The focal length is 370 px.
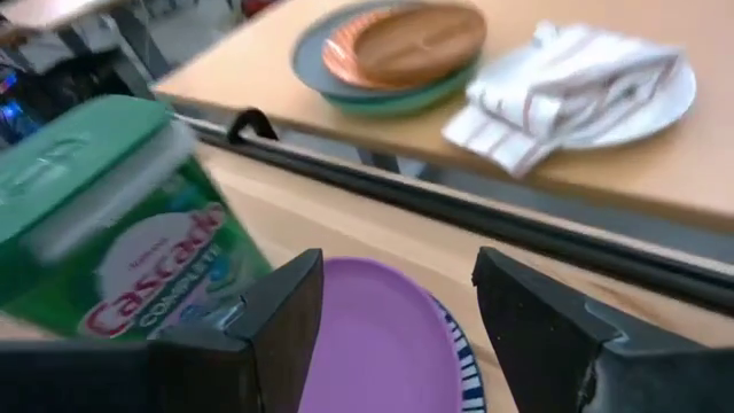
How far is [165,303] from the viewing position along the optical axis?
29.2cm

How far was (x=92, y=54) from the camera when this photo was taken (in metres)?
2.165

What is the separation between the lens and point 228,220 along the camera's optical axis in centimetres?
32.4

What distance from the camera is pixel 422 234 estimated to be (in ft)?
1.194

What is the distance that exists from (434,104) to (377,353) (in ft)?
1.160

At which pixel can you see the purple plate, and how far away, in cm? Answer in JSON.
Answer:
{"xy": [374, 343], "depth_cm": 28.4}

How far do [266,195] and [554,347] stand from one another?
1.408 ft

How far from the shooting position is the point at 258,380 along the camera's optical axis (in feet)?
0.187

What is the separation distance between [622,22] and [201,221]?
619 mm

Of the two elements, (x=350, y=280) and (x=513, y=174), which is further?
(x=513, y=174)

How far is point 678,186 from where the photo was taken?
1.081ft

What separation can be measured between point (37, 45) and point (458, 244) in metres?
2.845

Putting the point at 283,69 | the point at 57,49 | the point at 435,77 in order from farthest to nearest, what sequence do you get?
the point at 57,49 > the point at 283,69 > the point at 435,77

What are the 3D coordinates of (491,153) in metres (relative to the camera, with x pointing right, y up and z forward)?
(0.126, 0.054, 0.372)

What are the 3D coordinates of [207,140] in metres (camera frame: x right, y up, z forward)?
(-0.260, 0.109, 0.607)

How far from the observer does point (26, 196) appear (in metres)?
0.227

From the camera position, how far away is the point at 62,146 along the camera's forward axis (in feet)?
0.882

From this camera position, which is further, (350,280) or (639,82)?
(639,82)
